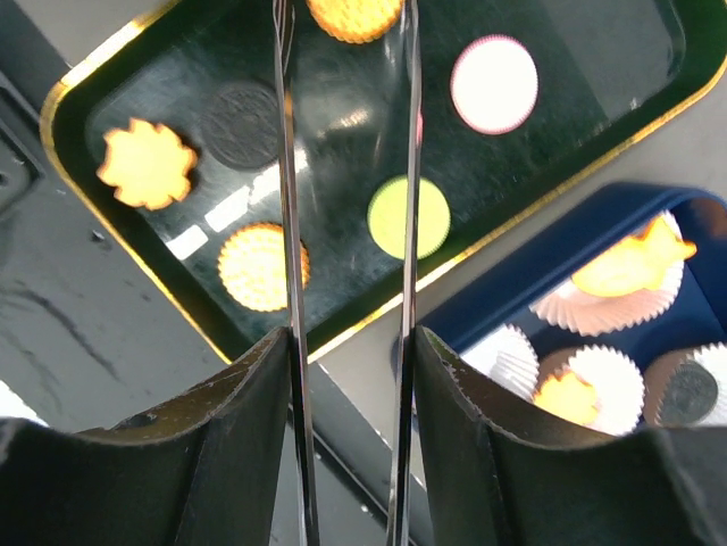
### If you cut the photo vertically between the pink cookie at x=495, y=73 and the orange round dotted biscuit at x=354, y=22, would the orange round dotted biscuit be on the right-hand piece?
no

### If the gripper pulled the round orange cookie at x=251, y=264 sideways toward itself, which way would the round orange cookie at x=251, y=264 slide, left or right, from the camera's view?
right

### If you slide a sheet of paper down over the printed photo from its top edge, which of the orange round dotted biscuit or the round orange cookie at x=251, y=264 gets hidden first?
the orange round dotted biscuit

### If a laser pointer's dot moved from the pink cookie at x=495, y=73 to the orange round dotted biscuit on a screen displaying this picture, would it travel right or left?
left

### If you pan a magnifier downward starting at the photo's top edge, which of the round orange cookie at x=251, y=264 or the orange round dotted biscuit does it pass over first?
the orange round dotted biscuit

